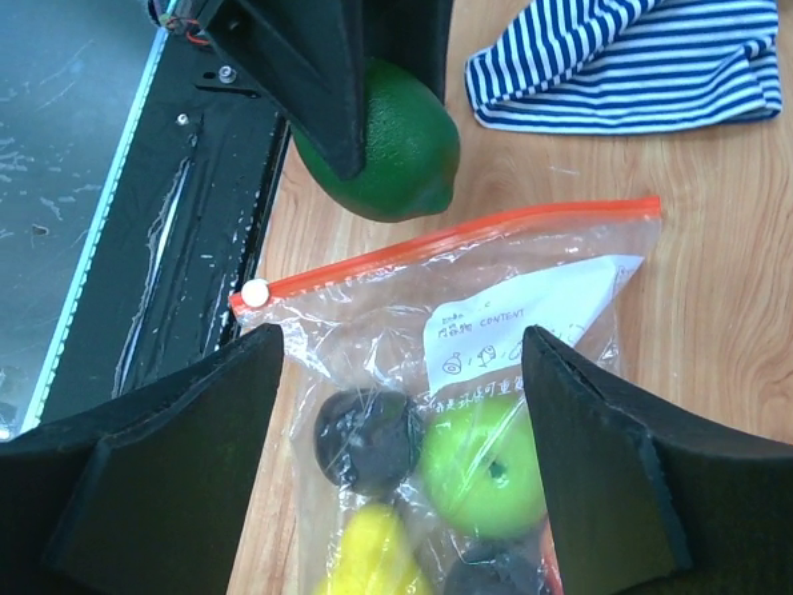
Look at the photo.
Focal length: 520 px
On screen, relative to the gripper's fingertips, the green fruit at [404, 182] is higher.
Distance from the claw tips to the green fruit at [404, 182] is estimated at 9.1 cm.
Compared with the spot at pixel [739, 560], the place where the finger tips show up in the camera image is higher.
